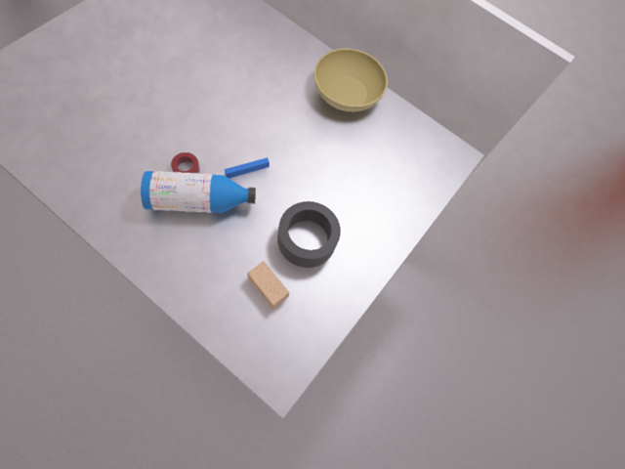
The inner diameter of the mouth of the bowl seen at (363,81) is 149mm.
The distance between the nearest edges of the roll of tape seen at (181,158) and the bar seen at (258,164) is 48mm.
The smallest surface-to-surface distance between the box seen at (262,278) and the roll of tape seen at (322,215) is 40mm.
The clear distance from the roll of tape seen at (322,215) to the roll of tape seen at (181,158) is 189mm.
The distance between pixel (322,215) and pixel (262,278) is 156mm.
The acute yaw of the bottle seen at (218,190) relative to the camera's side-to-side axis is 0°.
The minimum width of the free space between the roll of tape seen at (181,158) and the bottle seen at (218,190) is 11mm.
